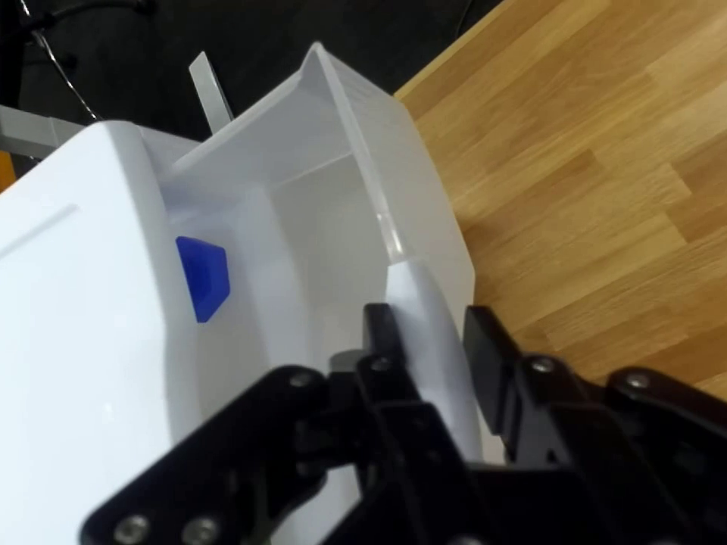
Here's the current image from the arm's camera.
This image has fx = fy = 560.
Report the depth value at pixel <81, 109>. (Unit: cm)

~206.5 centimeters.

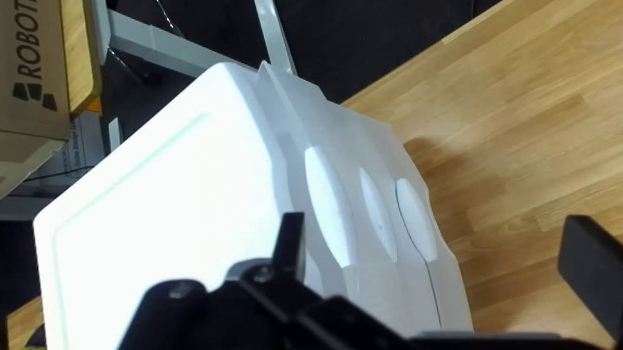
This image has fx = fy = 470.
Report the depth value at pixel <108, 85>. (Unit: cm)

~251.8 centimeters.

